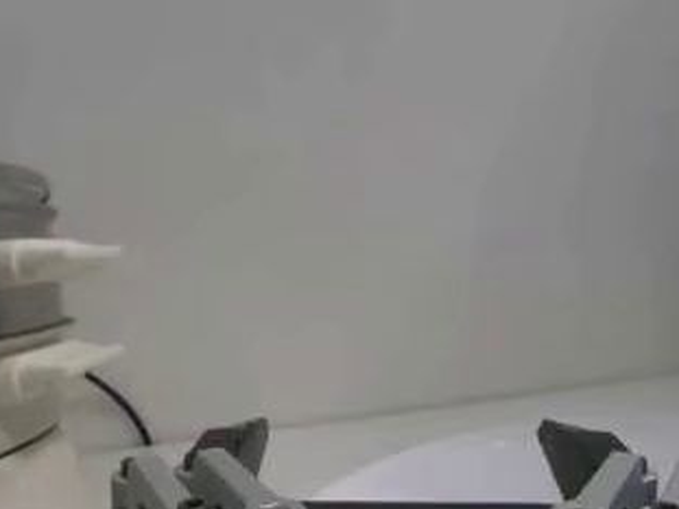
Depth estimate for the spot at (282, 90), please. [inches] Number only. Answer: 27.2
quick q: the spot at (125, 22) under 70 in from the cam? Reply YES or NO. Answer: YES
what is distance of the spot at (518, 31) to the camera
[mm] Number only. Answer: 677
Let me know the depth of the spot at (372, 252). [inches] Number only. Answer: 27.3
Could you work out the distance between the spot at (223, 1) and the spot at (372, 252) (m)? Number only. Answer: 0.275
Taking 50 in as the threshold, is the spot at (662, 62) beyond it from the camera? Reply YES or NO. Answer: NO
